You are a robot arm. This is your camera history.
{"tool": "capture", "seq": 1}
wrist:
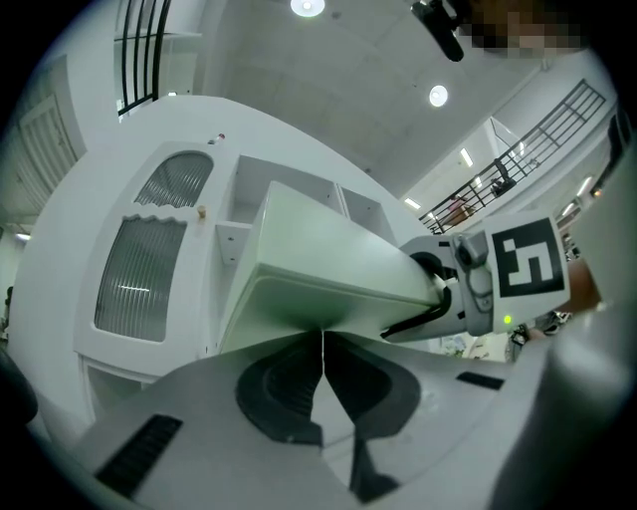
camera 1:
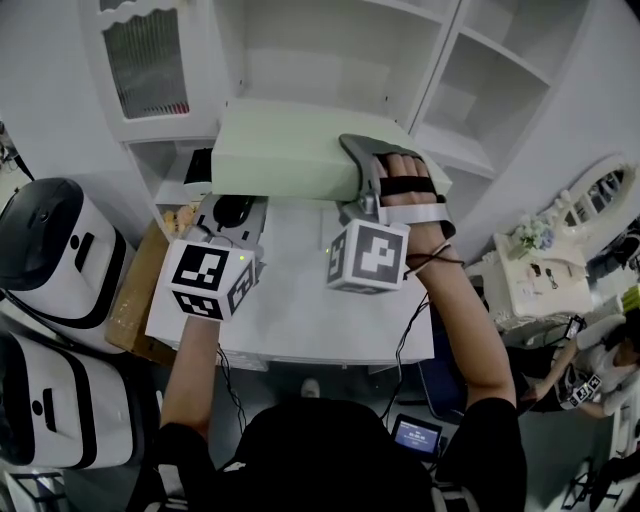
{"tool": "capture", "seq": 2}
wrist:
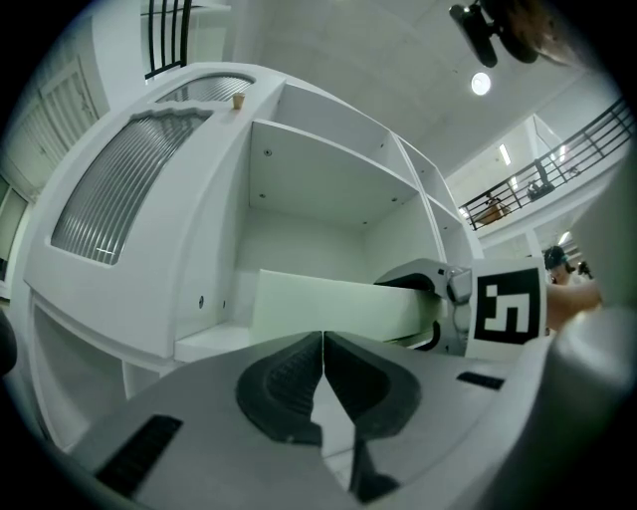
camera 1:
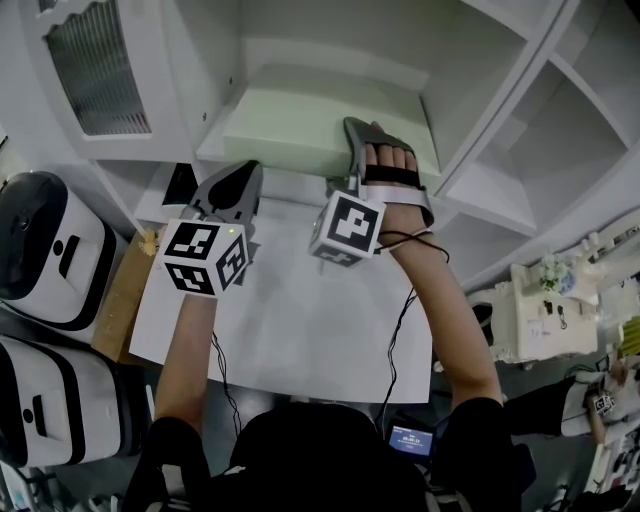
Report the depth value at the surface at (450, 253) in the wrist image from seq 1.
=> 13.7 centimeters
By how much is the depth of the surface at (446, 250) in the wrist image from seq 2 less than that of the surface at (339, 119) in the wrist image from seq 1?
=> 262.4 centimeters
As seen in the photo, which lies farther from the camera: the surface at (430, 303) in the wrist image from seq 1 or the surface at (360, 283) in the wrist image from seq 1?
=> the surface at (430, 303) in the wrist image from seq 1
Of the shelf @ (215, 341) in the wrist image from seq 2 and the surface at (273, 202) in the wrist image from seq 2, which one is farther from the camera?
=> the surface at (273, 202) in the wrist image from seq 2
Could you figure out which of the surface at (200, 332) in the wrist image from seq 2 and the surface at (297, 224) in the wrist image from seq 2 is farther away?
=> the surface at (297, 224) in the wrist image from seq 2
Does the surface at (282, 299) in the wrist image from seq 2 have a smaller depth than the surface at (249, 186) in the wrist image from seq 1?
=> yes
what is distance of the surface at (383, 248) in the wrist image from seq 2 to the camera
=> 41.5 centimeters
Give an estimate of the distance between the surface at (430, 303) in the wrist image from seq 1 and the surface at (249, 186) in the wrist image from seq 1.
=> 67.8 centimeters
